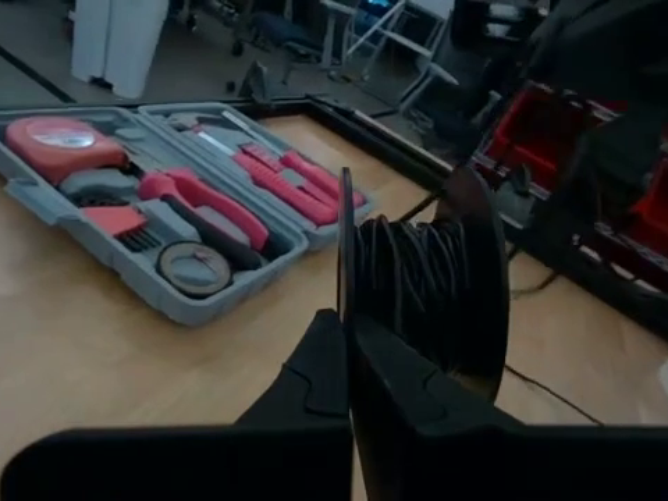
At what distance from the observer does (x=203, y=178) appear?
33.1cm

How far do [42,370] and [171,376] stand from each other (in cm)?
5.5

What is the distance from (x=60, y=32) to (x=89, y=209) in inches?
125.84

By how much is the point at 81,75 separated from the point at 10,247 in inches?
101.45

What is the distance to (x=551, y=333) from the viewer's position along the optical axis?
42.7 centimetres

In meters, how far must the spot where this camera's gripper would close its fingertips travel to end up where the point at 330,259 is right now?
0.251

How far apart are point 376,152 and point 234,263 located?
1.303 feet

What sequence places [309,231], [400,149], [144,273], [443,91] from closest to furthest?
[144,273], [309,231], [400,149], [443,91]

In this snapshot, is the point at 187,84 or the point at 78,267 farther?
the point at 187,84

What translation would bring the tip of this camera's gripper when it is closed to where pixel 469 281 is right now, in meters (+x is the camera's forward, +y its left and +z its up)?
(0.013, -0.033, 0.012)

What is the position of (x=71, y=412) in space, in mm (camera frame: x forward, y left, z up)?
(177, 108, -67)

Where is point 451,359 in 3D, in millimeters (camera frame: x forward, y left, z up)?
(118, -30, -28)

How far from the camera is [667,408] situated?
40.6 centimetres

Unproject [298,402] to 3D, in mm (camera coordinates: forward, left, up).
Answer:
(63, 5, -22)

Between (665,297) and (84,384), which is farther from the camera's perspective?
(665,297)

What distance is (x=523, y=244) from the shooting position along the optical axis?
56.9 centimetres

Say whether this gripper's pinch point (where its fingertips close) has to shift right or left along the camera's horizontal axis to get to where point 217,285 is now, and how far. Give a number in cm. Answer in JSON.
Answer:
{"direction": "left", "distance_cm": 6.9}

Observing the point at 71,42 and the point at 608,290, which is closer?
the point at 608,290

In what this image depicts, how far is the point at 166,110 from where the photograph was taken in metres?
0.398

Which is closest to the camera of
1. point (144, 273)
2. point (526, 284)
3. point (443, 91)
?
point (144, 273)

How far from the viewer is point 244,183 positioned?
35.0cm

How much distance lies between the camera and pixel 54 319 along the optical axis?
207mm

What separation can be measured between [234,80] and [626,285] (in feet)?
10.374

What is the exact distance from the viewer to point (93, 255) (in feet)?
0.784

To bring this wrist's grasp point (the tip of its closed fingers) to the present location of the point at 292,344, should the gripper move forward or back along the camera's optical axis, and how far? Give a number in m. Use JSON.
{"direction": "forward", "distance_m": 0.156}

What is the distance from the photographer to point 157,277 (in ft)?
0.734

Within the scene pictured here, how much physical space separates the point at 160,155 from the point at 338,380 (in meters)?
0.315
